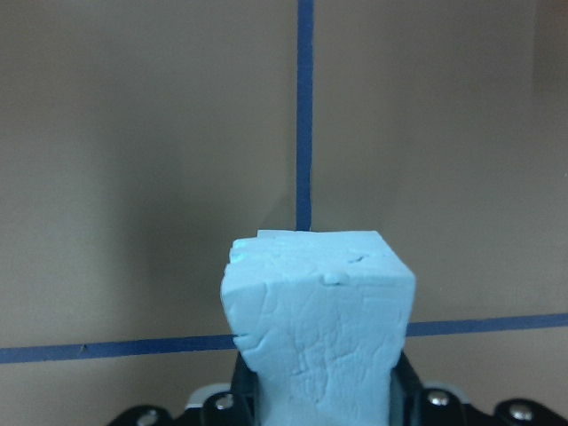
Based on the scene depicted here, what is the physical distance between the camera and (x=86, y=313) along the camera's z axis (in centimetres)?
25.7

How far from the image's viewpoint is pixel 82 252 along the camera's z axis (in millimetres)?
252

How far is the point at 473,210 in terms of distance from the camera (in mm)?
277

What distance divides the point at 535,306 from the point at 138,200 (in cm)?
28.0

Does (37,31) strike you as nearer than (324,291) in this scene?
No

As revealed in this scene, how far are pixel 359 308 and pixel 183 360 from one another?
17.4 centimetres

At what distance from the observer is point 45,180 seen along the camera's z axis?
0.245 metres

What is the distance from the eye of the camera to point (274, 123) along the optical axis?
25.5 centimetres

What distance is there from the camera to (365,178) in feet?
0.873

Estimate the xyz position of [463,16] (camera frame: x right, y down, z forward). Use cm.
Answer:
(11.2, -12.6, 26.0)

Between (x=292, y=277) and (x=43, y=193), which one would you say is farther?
(x=43, y=193)

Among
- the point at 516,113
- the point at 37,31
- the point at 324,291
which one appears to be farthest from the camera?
the point at 516,113

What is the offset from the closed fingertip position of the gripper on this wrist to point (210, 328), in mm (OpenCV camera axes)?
(-61, 17, 107)

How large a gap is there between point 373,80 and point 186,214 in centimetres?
14.4

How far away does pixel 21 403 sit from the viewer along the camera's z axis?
259mm

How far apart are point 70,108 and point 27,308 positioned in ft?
0.409

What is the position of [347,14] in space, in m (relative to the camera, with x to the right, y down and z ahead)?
(0.037, -0.123, 0.252)

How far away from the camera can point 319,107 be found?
0.257 metres

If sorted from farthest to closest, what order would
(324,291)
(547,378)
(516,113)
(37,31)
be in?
(547,378) → (516,113) → (37,31) → (324,291)

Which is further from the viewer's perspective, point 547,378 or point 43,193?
point 547,378

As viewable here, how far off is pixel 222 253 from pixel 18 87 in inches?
6.00

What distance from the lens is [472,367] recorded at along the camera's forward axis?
0.292m

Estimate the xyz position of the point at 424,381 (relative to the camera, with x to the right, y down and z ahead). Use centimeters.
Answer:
(9.7, 11.7, 28.9)

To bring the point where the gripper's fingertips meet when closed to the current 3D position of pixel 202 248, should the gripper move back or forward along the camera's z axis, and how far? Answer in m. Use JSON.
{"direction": "forward", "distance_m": 0.100}

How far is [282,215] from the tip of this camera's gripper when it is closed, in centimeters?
11.9

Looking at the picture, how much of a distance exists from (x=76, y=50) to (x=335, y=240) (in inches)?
7.47

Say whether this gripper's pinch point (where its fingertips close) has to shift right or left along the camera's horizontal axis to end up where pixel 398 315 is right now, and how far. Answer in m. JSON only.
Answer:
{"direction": "right", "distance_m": 0.024}
